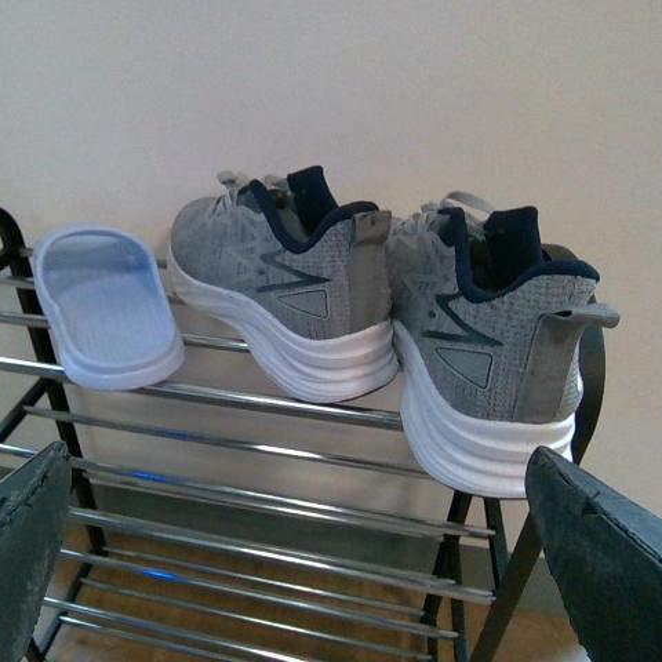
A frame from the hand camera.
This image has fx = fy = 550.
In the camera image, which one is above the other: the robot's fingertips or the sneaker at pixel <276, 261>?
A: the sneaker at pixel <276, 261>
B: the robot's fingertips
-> A
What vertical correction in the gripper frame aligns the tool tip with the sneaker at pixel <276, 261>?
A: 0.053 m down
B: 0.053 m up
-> A
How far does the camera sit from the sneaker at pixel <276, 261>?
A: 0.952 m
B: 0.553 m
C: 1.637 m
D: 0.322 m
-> D
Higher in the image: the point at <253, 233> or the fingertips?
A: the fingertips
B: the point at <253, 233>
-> B
